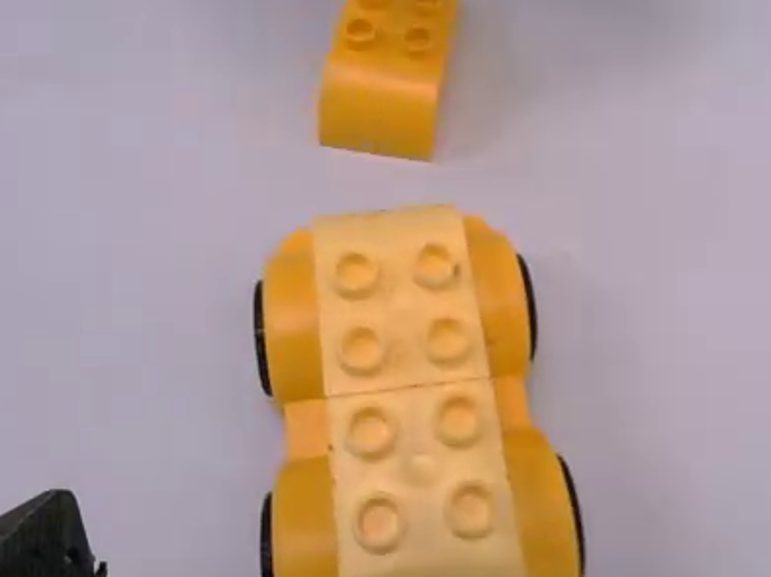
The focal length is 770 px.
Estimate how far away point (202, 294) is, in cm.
19.6
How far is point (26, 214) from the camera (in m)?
0.204
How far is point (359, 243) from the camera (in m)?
0.160
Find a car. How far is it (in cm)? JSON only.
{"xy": [417, 444], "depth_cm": 14.1}
